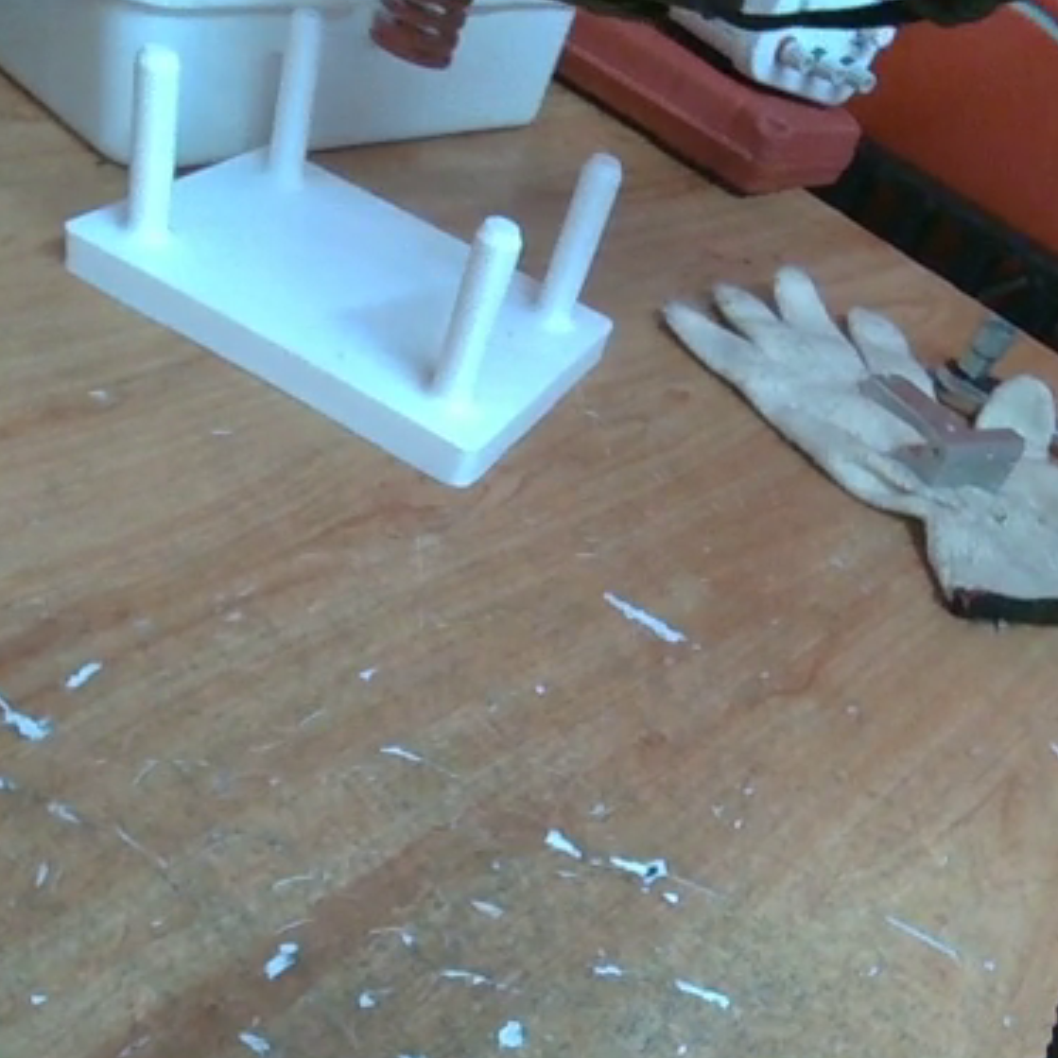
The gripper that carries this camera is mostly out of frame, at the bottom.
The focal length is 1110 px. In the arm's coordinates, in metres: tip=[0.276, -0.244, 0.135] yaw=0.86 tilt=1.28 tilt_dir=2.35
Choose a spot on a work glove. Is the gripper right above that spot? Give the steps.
Work glove: at (999, 543)
Spot straight below the gripper: below the image
Error right in the image ≈ 0.213 m
Error up in the image ≈ 0.280 m
Image right, in the arm's axes = (cos(yaw), sin(yaw)) = (cos(0.86), sin(0.86)) = (0.652, 0.758)
Image up, in the arm's axes = (-sin(yaw), cos(yaw)) = (-0.758, 0.652)
Move = error right · image right + error up · image up = 0.213 · (0.652, 0.758) + 0.280 · (-0.758, 0.652) = (-0.073, 0.344) m
Goal = tip + move = (0.276, -0.244) + (-0.073, 0.344) = (0.203, 0.100) m
Distance to move = √((-0.073)² + 0.344²) = 0.352 m
Lined up (within 0.02 m)? 0.352 ≥ 0.02, so no
